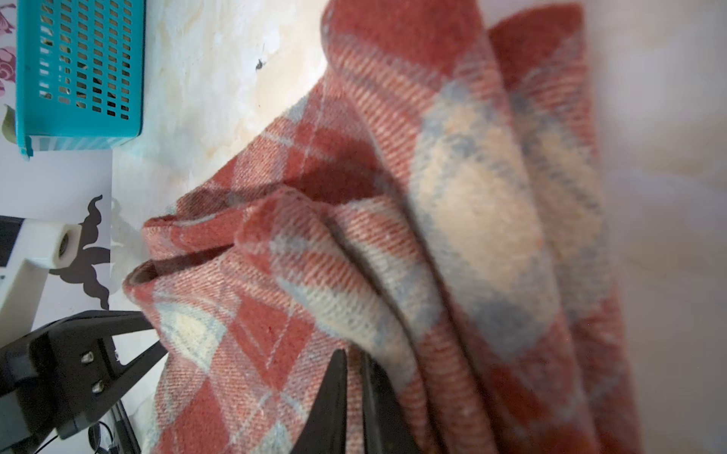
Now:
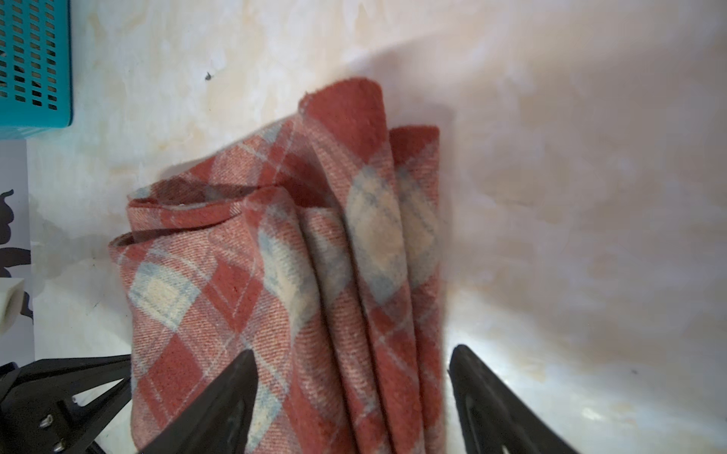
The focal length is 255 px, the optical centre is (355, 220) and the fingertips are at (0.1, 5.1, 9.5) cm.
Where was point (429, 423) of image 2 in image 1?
out of view
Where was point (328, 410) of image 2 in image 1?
out of view
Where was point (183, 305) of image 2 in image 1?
[211, 343]
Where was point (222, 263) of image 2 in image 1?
[246, 298]
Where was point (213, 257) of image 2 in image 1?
[232, 293]
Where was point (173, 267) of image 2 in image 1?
[191, 303]
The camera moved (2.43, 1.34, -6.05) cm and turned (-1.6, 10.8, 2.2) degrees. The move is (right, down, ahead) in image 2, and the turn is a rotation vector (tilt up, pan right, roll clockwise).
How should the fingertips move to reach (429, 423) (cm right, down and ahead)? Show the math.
Same point in image 1: out of view, so can't triangulate
Depth ≈ 12.3 cm
Right of the camera ≈ 3.6 cm
Down from the camera ≈ 9.2 cm
From the fingertips = (right, down, depth) − fingertips = (3.6, 9.2, 12.3) − (0.1, 5.1, 9.5) = (3.5, 4.1, 2.8) cm
If I closed now, would that point be between the fingertips? no
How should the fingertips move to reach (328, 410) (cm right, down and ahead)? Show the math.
Same point in image 1: out of view, so can't triangulate
Depth ≈ 11.0 cm
Right of the camera ≈ -1.2 cm
Down from the camera ≈ 7.7 cm
From the fingertips = (right, down, depth) − fingertips = (-1.2, 7.7, 11.0) − (0.1, 5.1, 9.5) = (-1.3, 2.6, 1.5) cm
If I closed now, would that point be between the fingertips? no
